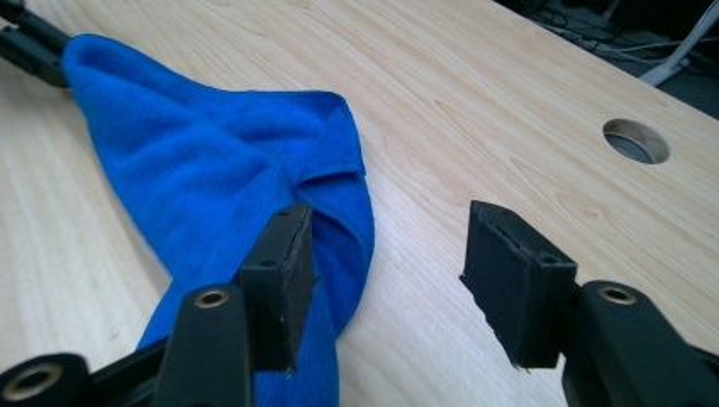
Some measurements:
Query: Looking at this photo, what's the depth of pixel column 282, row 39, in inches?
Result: 12.9 in
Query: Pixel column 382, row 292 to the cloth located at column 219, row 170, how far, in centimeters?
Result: 11.3 cm
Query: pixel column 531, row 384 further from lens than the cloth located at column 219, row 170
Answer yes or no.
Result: no
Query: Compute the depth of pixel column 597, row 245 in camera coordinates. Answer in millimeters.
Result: 225 mm
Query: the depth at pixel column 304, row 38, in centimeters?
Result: 33.3 cm
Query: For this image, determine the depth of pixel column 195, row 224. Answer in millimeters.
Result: 191 mm
